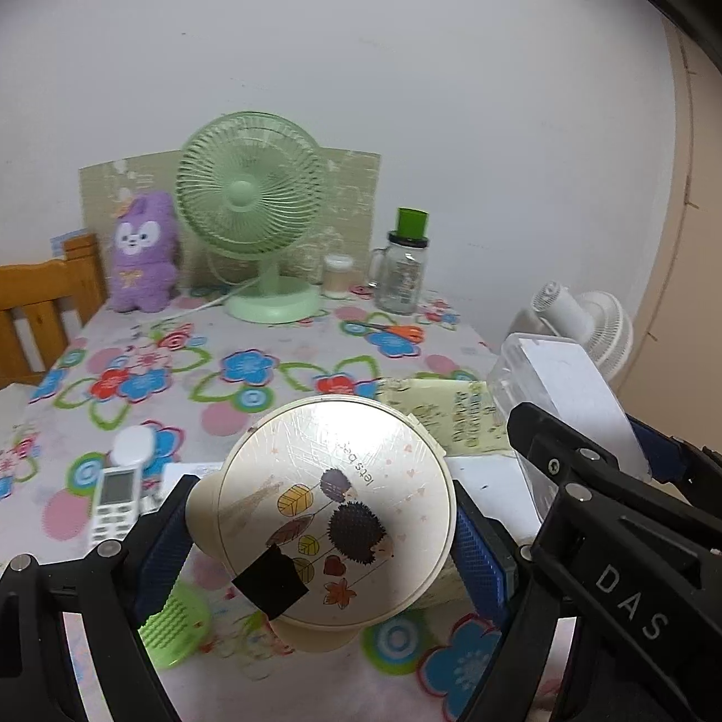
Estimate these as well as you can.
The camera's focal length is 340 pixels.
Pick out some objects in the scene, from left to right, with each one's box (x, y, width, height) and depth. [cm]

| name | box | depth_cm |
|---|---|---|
| purple plush toy | [110, 191, 68, 121] | 50.9 |
| white round lid | [110, 425, 46, 42] | 29.3 |
| green electric fan | [175, 112, 150, 211] | 36.1 |
| white round lid | [215, 396, 240, 233] | 9.4 |
| small white jar | [322, 253, 32, 46] | 58.9 |
| white round lid | [323, 253, 31, 19] | 58.7 |
| orange scissors | [359, 323, 65, 21] | 53.3 |
| white electric fan | [510, 281, 123, 100] | 59.6 |

